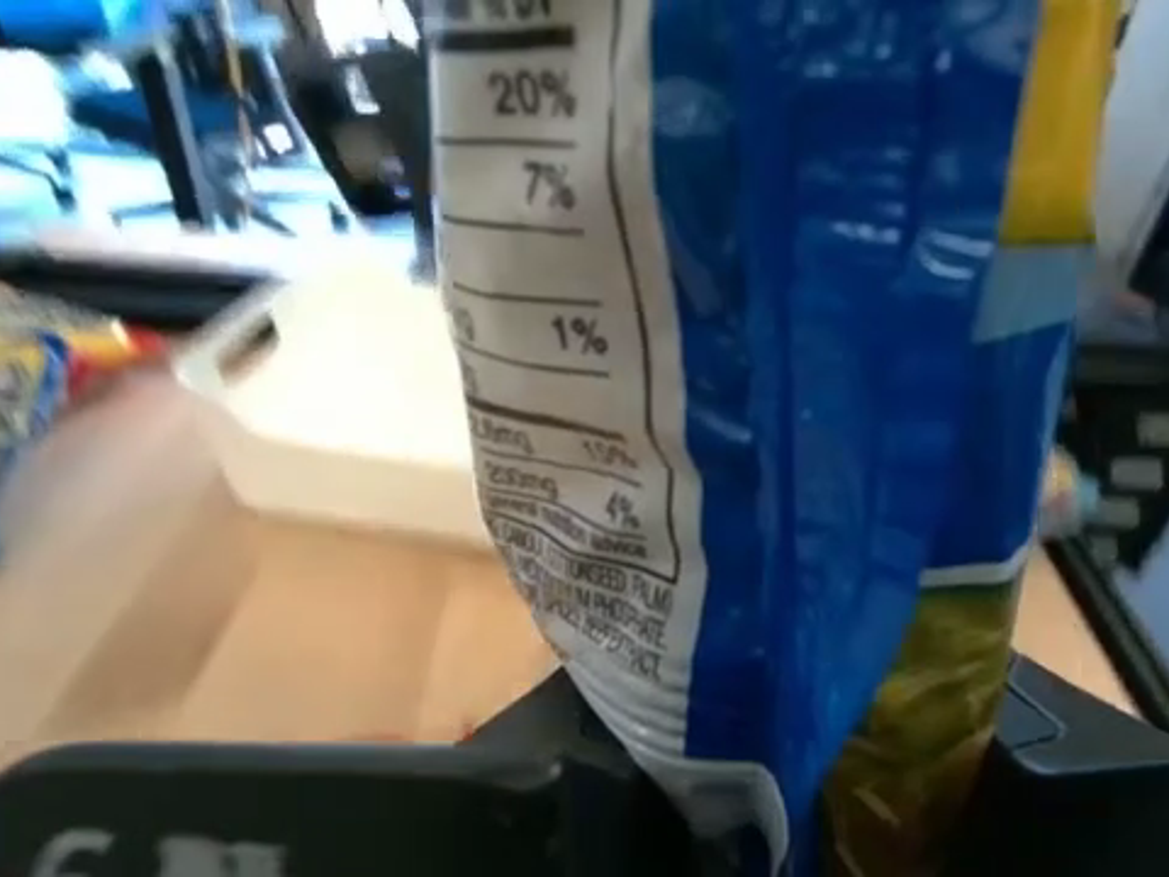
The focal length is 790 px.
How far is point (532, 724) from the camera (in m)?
0.06
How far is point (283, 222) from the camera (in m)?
2.47
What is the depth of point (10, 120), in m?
2.71
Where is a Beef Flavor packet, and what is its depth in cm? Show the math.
Pixel: (761, 386)
Endpoints: (475, 442), (1047, 422)
Size in pixels = √((1047 − 475)² + (442 − 422)²) = 572 px
Physical size ≈ 4.5 cm
Distance = focal length × physical size / size in pixels = 790 × 4.5 / 572 = 6.2 cm
